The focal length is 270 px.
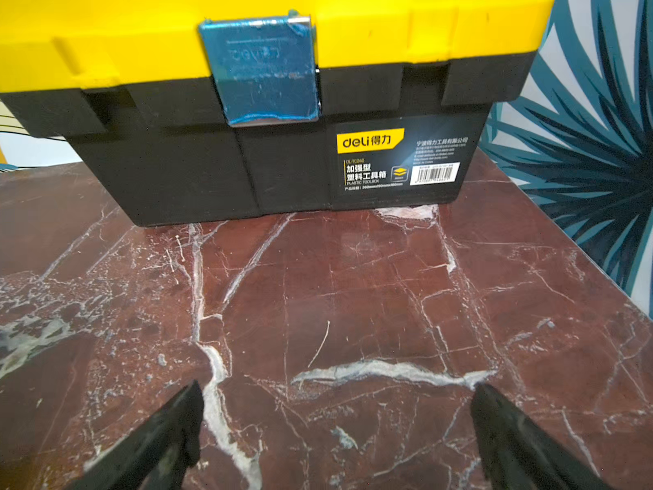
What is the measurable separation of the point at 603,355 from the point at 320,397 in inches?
7.33

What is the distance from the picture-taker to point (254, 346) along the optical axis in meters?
0.199

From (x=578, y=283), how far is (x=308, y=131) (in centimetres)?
23.9

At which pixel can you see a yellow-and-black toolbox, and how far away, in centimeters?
[246, 105], 18.6 centimeters

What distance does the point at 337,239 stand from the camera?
0.259 meters

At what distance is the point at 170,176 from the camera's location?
238 mm

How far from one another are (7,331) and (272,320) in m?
0.209

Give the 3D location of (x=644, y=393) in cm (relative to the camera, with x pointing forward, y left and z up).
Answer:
(16.2, -19.1, -8.3)

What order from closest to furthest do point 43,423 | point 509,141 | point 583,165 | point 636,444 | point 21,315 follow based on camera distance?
point 636,444 < point 43,423 < point 21,315 < point 583,165 < point 509,141

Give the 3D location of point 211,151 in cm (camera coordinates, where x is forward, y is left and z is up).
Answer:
(22.0, 9.1, 7.0)

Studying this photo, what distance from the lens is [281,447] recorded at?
0.160 metres

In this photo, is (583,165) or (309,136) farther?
(583,165)

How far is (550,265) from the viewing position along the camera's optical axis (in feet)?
0.732

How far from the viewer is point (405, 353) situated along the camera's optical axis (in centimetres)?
18.7

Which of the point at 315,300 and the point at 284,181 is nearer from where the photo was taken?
the point at 315,300

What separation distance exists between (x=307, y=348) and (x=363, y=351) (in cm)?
3.8

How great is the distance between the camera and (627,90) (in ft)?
0.739

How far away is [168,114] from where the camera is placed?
0.190m
